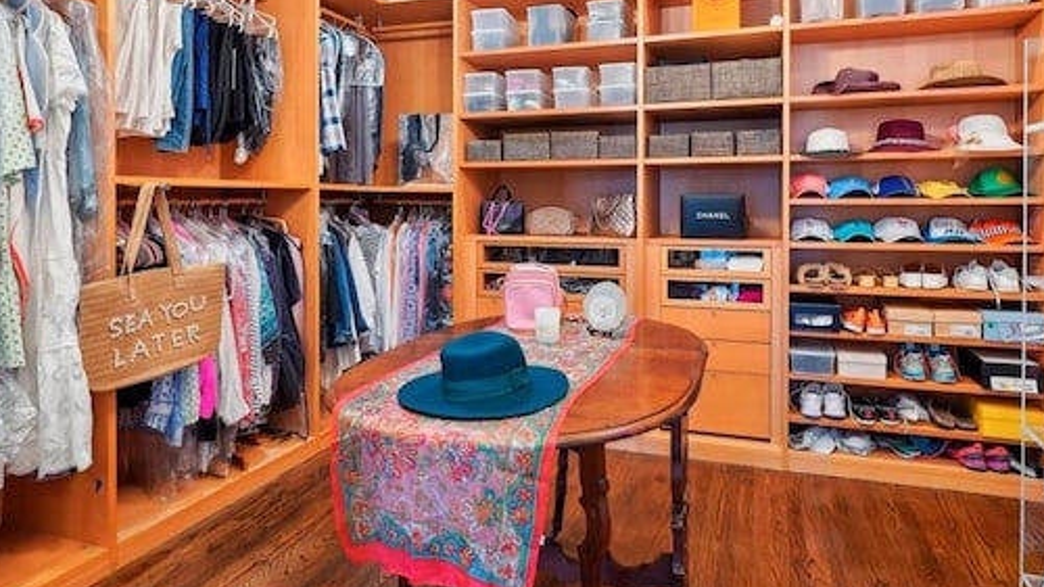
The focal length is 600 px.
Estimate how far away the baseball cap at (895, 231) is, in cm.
242.6
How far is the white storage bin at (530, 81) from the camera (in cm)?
288.1
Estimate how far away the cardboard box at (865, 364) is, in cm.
242.8
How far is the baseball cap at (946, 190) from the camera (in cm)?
240.6
